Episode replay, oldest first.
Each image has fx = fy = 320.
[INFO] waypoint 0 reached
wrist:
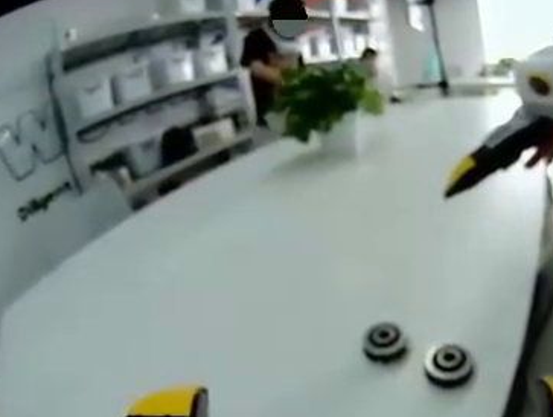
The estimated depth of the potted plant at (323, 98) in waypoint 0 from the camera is 34.4 inches.
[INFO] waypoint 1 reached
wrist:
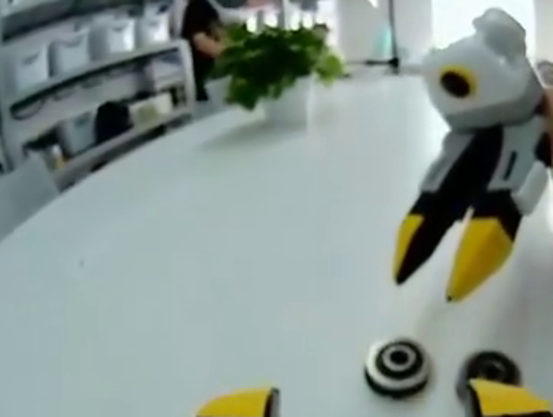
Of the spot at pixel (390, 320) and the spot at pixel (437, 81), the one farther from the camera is the spot at pixel (390, 320).
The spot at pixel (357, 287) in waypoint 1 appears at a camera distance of 10.7 inches.
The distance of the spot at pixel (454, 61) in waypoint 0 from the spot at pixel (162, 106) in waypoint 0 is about 170.7 inches.
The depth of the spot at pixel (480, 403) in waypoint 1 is 2.8 inches.
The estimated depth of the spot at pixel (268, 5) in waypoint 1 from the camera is 122.1 inches.
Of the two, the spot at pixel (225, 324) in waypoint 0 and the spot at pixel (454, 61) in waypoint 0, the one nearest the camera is the spot at pixel (225, 324) in waypoint 0.
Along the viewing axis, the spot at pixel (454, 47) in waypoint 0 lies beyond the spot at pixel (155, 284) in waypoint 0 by 141.6 inches.
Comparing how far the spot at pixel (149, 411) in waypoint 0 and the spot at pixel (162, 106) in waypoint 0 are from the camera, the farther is the spot at pixel (162, 106) in waypoint 0.
